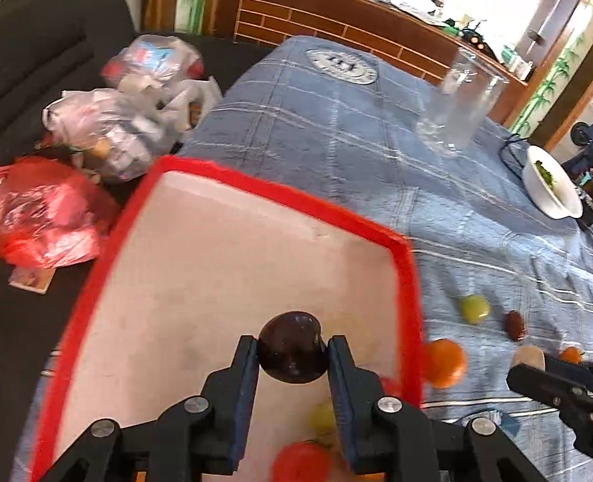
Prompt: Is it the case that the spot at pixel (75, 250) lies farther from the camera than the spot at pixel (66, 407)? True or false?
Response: True.

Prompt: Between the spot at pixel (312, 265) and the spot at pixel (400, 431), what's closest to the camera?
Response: spot at pixel (400, 431)

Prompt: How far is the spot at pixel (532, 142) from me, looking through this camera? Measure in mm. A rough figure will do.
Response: 1105

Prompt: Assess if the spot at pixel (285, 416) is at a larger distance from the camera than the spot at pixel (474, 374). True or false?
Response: False.

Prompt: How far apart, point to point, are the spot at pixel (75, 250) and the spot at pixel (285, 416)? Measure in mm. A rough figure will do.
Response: 506

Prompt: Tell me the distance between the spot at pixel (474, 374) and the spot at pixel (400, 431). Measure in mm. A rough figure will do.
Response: 209

